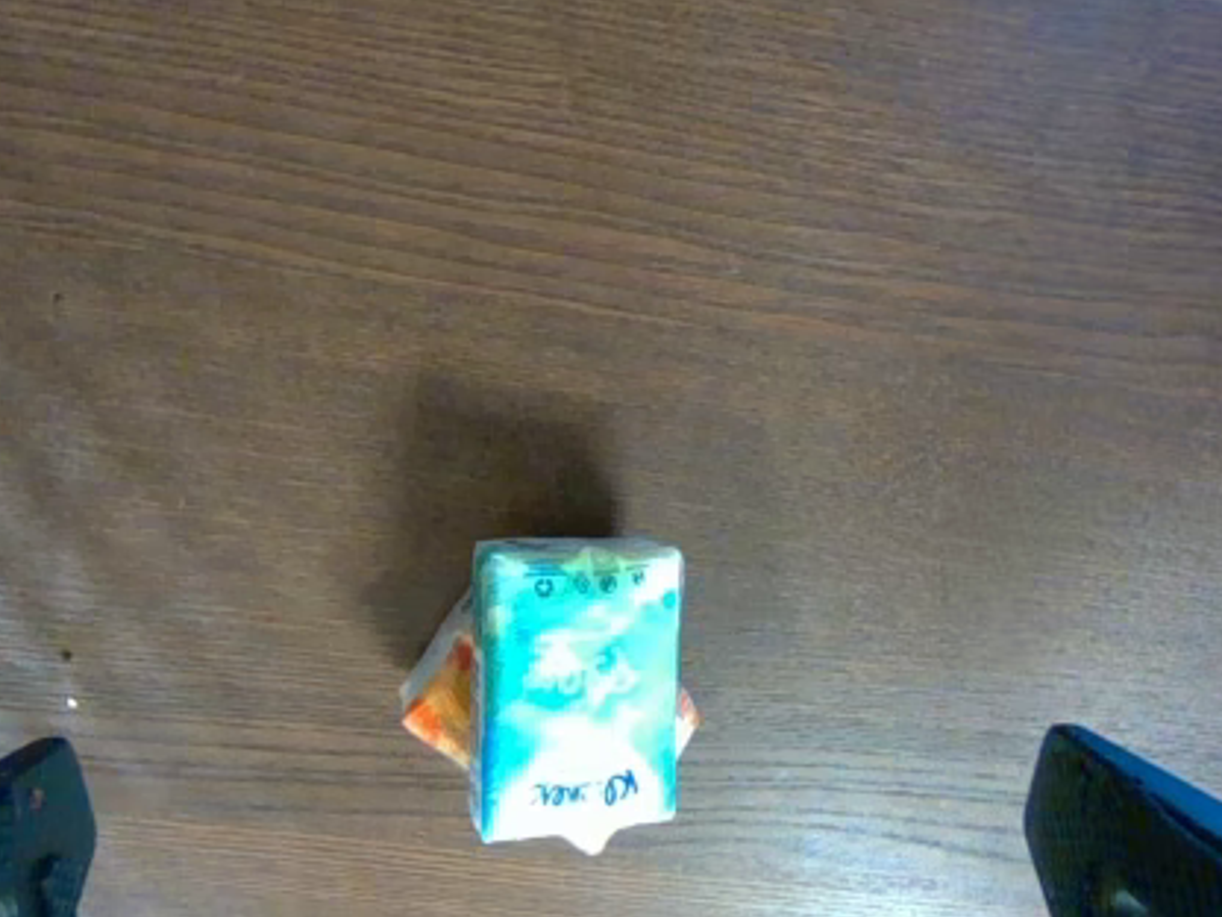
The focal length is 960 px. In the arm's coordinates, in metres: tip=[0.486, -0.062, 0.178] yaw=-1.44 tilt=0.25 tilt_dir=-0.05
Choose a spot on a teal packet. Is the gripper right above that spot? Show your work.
Teal packet: at (571, 689)
Spot straight below the gripper: (533, 433)
Gap right in the image ≈ 0.009 m
Gap up in the image ≈ -0.056 m
Image right, in the arm's axes = (cos(yaw), sin(yaw)) = (cos(-1.44), sin(-1.44)) = (0.130, -0.991)
Image up, in the arm's axes = (-sin(yaw), cos(yaw)) = (0.991, 0.130)
Move = gap right × image right + gap up × image up = 0.009 × (0.130, -0.991) + (-0.056) × (0.991, 0.130) = (-0.054, -0.016) m
Goal = tip + move = (0.486, -0.062) + (-0.054, -0.016) = (0.432, -0.078) m
Distance to move = √((-0.054)² + (-0.016)²) = 0.056 m
Lined up (within 0.02 m)? 0.056 ≥ 0.02, so no
